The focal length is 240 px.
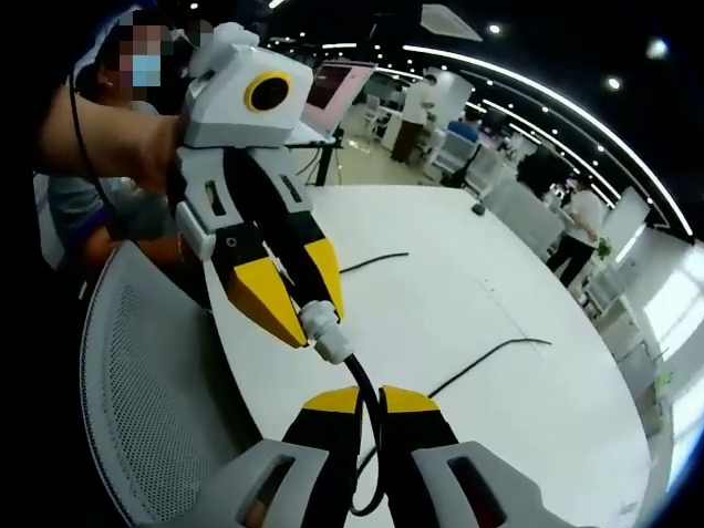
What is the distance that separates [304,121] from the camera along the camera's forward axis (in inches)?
24.19

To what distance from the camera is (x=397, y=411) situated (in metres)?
0.077

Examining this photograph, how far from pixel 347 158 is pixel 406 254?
2885 millimetres

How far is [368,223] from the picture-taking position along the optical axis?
59.3 cm

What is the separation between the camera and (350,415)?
0.072 m

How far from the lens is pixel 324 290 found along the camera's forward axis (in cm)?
12.9

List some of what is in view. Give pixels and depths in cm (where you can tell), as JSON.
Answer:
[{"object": "cable", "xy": [359, 375]}, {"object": "gland", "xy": [327, 329], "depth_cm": 10.9}, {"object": "mesh chair", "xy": [153, 375]}]

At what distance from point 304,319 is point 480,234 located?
0.844 metres

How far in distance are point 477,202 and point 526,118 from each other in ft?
18.397

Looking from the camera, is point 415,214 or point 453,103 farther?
point 453,103

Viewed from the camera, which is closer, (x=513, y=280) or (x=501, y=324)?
(x=501, y=324)

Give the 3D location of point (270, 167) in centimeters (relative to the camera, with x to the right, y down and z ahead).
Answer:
(-5.5, -6.5, 14.1)

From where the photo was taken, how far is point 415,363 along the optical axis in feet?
1.123

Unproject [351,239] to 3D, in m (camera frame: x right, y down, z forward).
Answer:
(-0.001, -0.055, 0.523)

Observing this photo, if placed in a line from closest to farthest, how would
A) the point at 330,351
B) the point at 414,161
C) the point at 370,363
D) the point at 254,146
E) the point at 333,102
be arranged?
1. the point at 330,351
2. the point at 254,146
3. the point at 370,363
4. the point at 333,102
5. the point at 414,161

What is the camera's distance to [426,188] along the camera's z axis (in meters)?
0.927

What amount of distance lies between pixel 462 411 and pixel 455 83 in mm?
5939

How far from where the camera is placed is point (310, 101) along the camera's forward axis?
1.994 feet
